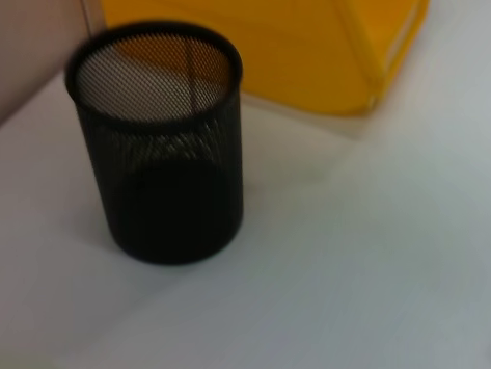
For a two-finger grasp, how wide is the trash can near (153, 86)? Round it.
7 cm
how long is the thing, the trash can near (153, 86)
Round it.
13 cm
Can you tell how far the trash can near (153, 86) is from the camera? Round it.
36 cm
